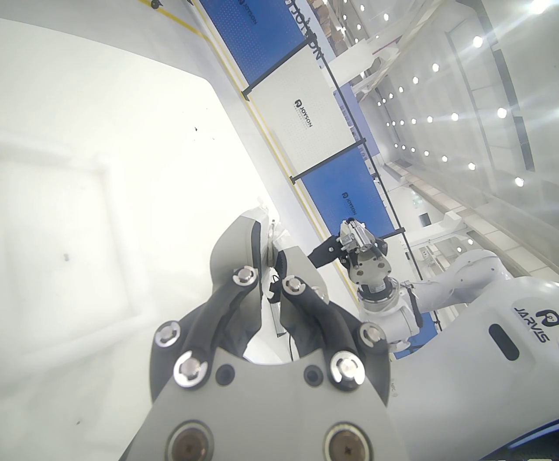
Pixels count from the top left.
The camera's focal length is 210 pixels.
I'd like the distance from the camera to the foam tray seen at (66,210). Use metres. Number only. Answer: 0.253
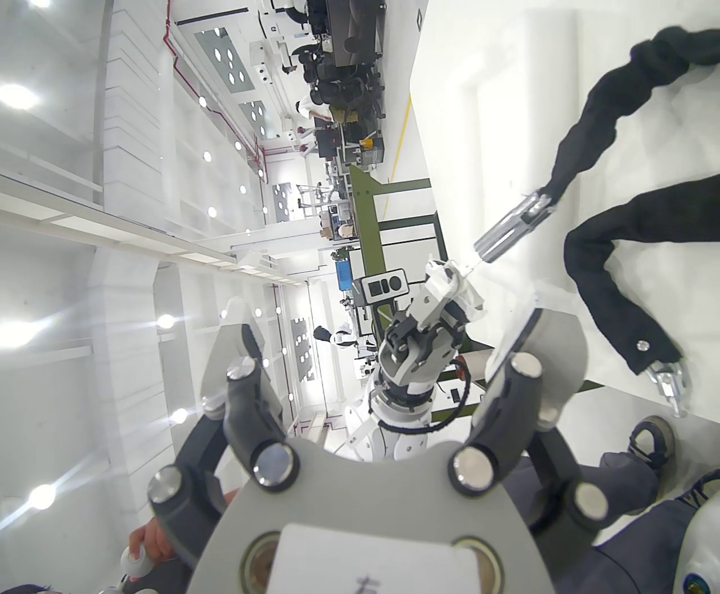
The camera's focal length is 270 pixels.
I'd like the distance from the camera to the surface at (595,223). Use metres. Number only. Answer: 0.211
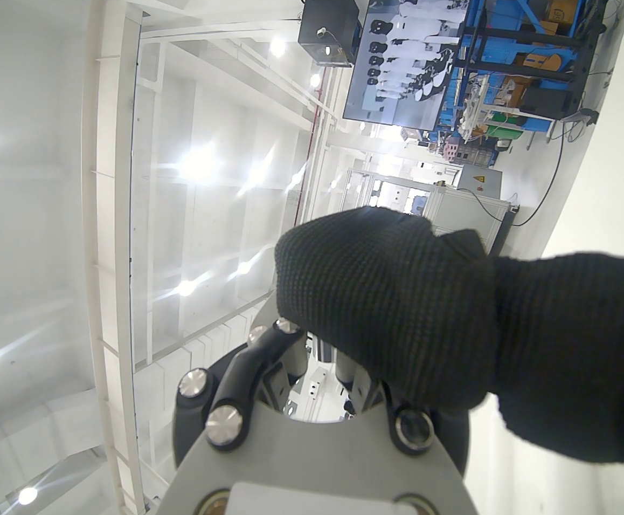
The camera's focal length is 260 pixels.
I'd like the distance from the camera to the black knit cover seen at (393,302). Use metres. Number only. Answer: 0.061
